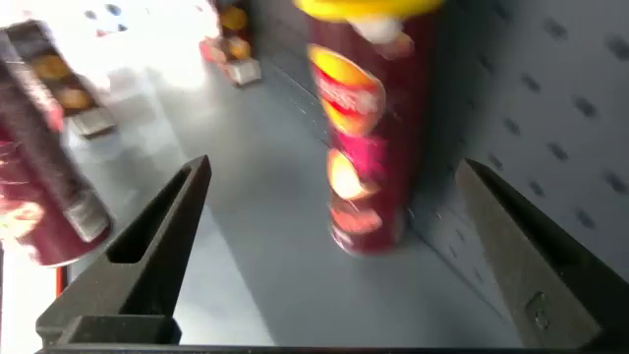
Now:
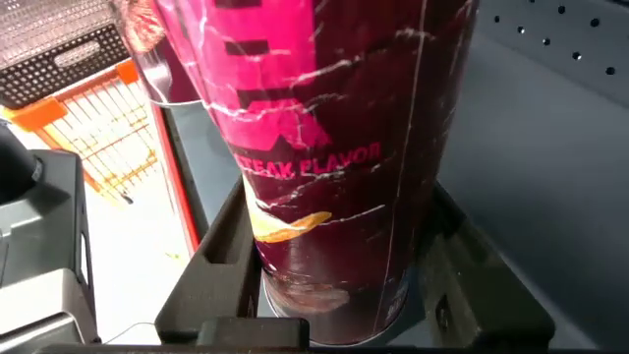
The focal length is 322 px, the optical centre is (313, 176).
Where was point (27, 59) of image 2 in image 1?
out of view
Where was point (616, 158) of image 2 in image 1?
[386, 274]
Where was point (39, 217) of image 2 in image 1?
out of view
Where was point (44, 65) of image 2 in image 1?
out of view
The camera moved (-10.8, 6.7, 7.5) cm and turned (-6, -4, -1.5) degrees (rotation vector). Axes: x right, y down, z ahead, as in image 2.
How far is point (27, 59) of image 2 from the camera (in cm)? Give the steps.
Same point in image 1: out of view, so can't triangulate
Depth ~ 59.6 cm
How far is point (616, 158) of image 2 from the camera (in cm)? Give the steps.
Same point in image 1: (386, 274)
Lens distortion: small
Without the rotation = (386, 274) rotated by (6, 4, 1.5) degrees = (406, 242)
Shift in x = 406 - 616 = -210 px
Pixels from centre = 406 - 313 = 93 px
Depth = (focal length * move right - pixels from centre * move ahead) / shift = (322 * (-10.8) - 93 * 7.5) / (-210) = (-3477.6 - 697.5) / (-210) = -4175.1 / (-210) = 19.9 cm
